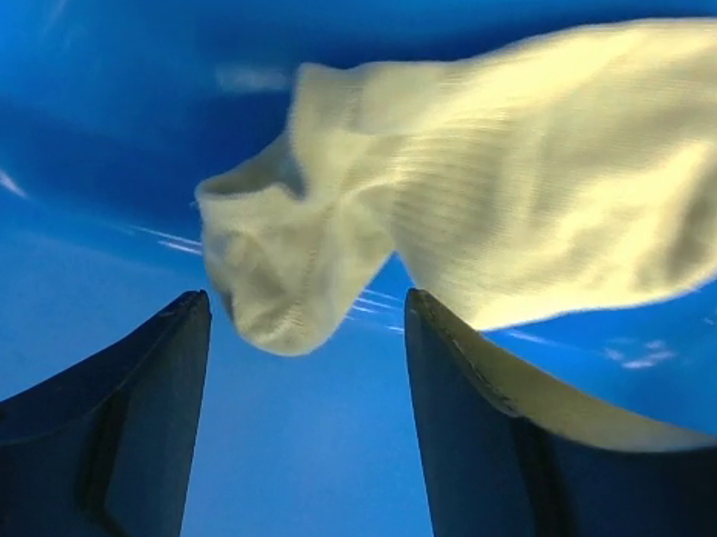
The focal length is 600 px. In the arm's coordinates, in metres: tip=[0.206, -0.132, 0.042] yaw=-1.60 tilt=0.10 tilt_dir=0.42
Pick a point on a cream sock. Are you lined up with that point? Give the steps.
Cream sock: at (546, 177)
Going straight down, the gripper lands at: (305, 281)
Gap right in the picture ≈ 0.055 m
Gap up in the picture ≈ 0.030 m
Picture right, in the arm's axes = (cos(yaw), sin(yaw)) = (cos(-1.60), sin(-1.60)) = (-0.029, -1.000)
Picture up, in the arm's axes = (-sin(yaw), cos(yaw)) = (1.000, -0.029)
Move = gap right · picture right + gap up · picture up = 0.055 · (-0.029, -1.000) + 0.030 · (1.000, -0.029) = (0.028, -0.056) m
Goal = tip + move = (0.206, -0.132) + (0.028, -0.056) = (0.234, -0.188) m
Length of the move = √(0.028² + (-0.056)²) = 0.063 m
Lined up (within 0.02 m)? 0.063 ≥ 0.02, so no
